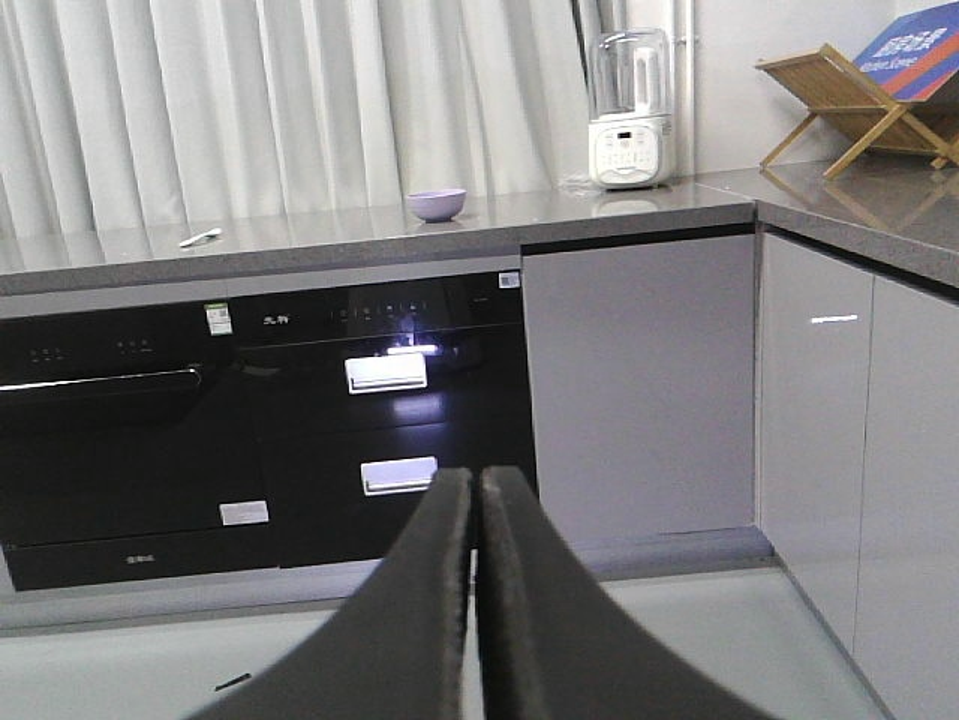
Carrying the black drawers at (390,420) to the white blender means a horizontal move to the right in the frame.
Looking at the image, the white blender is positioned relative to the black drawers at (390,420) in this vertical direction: up.
